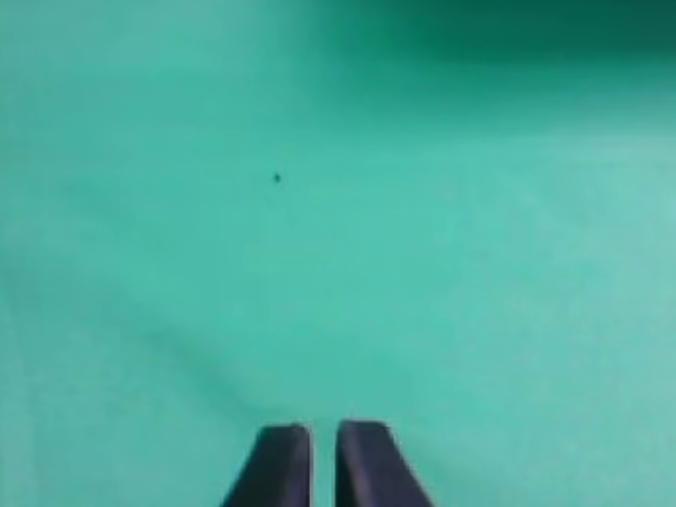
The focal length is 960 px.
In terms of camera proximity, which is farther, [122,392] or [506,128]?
[506,128]

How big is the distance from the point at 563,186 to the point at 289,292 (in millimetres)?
117

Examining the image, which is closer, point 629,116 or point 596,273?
point 596,273

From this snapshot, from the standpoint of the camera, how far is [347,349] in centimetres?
29.7

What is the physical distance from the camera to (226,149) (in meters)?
0.388

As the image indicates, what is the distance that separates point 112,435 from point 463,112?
20.9 cm

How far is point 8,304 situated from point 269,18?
0.225 meters

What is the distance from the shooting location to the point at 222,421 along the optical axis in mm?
276

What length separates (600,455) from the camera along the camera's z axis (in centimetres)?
26.4

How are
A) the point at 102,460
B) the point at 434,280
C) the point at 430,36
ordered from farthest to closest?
the point at 430,36 → the point at 434,280 → the point at 102,460

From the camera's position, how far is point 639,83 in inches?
16.65

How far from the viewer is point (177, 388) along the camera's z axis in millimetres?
287

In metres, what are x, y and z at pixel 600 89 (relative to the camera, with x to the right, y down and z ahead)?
(0.114, -0.071, 0.420)

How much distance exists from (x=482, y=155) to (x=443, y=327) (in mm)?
101

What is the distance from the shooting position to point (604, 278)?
1.053 ft

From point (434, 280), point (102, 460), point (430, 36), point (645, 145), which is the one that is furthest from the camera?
point (430, 36)

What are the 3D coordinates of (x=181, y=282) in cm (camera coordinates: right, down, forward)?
(-5.3, 1.0, 32.4)

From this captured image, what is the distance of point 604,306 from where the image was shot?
310mm

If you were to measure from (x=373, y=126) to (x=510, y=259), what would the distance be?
99 millimetres

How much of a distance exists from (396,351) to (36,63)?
0.824 ft

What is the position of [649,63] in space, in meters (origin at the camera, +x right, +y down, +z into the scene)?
(0.140, -0.085, 0.437)

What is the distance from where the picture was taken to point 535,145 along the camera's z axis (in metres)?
0.385

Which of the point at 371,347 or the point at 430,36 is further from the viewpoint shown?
the point at 430,36
